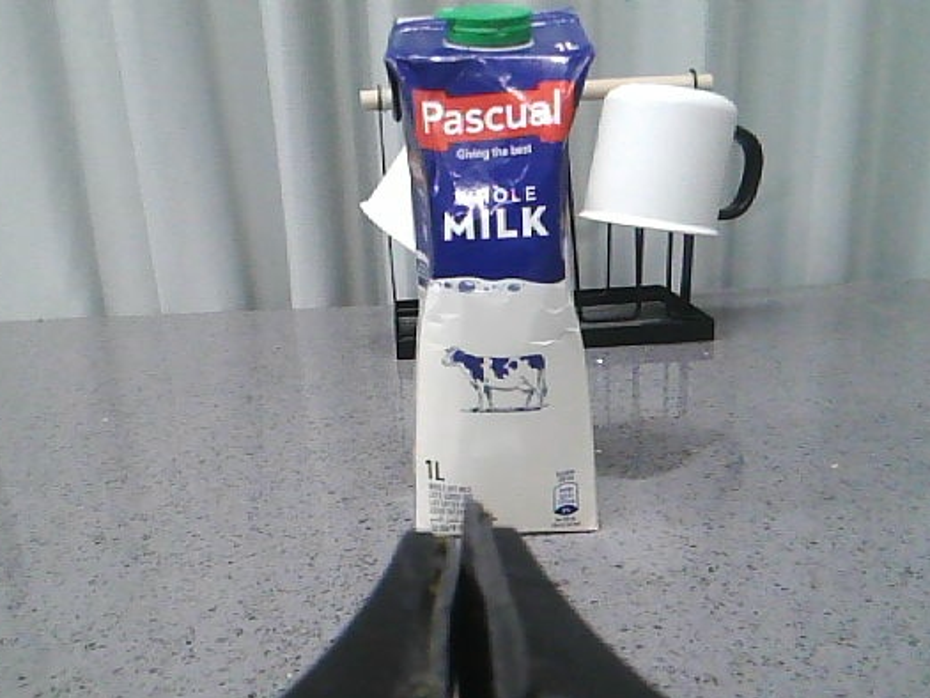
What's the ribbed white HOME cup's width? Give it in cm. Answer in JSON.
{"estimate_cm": 8.4}
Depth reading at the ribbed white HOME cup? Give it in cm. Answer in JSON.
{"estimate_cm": 54.3}
